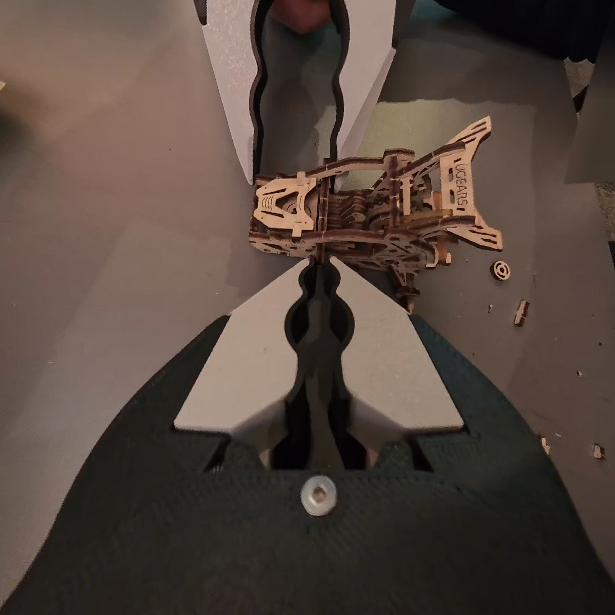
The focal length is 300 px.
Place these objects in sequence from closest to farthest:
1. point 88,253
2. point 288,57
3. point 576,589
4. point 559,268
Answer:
point 576,589
point 88,253
point 288,57
point 559,268

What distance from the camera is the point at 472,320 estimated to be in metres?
0.18

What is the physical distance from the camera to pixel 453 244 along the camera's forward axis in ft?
0.62

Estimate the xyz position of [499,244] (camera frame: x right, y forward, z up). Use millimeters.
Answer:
(73, 108, 24)

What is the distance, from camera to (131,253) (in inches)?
5.75

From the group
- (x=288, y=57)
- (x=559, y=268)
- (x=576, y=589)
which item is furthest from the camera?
(x=559, y=268)

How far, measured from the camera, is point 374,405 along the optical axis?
0.224 feet

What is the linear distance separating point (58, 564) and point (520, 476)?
3.06 inches

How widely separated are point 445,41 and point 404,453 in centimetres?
30.9

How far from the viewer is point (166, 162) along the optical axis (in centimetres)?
15.7

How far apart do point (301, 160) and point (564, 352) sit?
21.5cm

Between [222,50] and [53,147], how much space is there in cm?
9.7

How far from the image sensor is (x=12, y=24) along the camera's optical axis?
0.15m

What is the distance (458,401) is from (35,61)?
0.794 feet

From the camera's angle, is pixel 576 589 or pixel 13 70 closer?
pixel 576 589

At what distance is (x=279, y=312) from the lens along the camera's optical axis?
0.319ft

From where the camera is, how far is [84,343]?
0.14 m

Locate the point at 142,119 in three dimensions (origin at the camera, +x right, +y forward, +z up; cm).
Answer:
(-8.8, 15.8, 10.2)

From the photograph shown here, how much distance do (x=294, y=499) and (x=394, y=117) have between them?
0.752ft

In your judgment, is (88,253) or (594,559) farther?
(88,253)

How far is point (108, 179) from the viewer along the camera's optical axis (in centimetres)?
14.9

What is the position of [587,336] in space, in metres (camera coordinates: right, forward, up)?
(0.198, 0.201, -0.020)

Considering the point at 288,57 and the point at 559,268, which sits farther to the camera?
the point at 559,268
